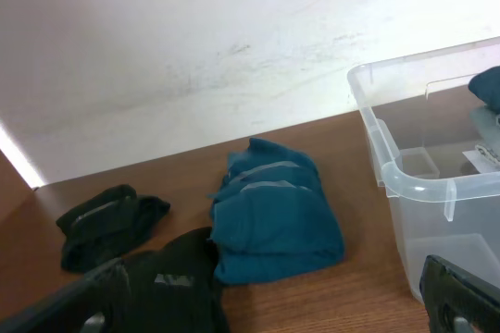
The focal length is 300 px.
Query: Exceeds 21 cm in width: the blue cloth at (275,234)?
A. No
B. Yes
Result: A
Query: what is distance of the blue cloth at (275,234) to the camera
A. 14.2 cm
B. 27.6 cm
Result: B
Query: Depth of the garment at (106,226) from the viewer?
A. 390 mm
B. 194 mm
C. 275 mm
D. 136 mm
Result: A
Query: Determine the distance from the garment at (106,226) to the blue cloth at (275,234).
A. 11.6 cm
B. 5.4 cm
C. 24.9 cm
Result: C
